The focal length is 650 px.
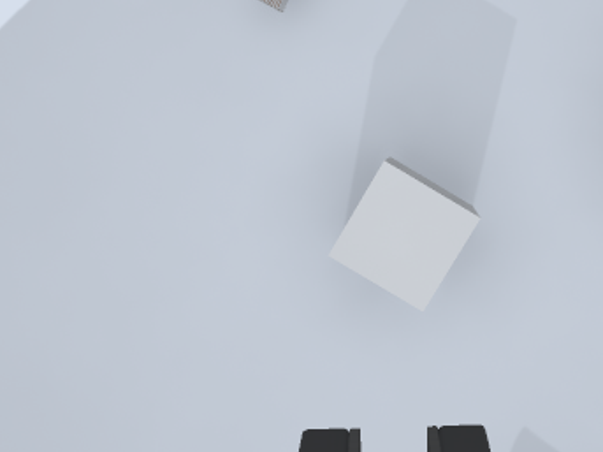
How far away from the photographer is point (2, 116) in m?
0.25

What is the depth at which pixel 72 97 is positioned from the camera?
247 mm

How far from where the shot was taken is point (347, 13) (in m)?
0.22

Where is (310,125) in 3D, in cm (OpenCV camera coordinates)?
(0.4, -3.6, 23.2)

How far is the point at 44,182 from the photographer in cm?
25.3

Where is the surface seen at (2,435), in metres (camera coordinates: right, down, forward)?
(-0.112, 0.079, 0.271)

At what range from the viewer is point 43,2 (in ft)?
0.80

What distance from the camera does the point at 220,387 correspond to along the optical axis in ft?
0.83

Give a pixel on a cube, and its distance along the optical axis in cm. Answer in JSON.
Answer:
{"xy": [405, 233], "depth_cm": 19.7}

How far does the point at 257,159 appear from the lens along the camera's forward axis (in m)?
0.24

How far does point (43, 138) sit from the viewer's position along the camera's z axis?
25.1cm
